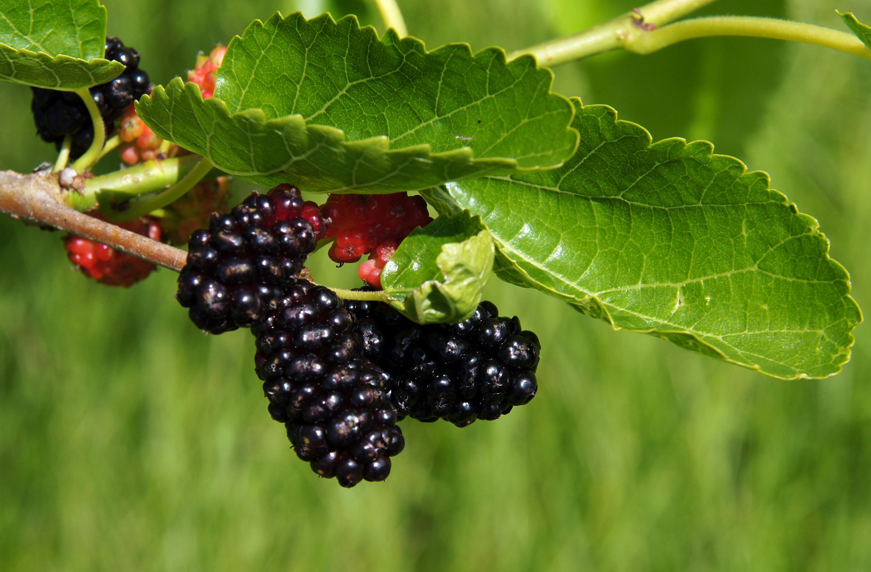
Give me the depth of the leaf stalk at <164, 196>. Round it.
6 inches

Distance of the green stem at <134, 181> from the lens? Round it.
6 inches

Need the dark purple mulberry at <326, 385>'s length. Round it.
1 inch

